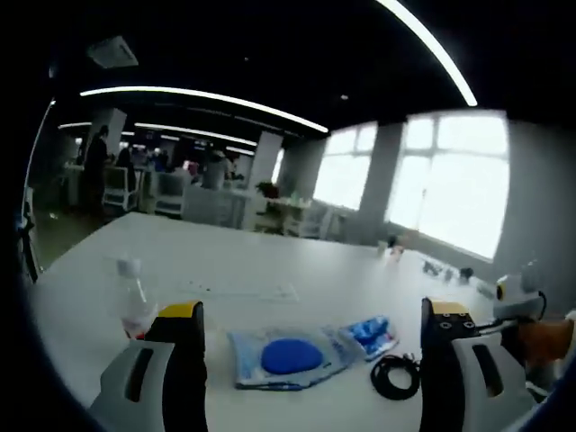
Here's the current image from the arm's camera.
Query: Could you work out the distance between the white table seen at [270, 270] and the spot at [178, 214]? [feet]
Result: 6.6 ft
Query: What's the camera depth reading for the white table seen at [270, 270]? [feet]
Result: 2.0 ft
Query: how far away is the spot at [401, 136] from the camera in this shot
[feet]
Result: 8.2 ft
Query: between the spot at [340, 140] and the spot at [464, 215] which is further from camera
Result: The spot at [340, 140]
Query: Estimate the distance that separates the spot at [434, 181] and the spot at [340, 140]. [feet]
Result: 8.0 ft
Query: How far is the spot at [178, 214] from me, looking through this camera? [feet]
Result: 6.5 ft
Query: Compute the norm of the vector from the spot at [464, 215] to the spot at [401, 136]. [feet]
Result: 5.1 ft
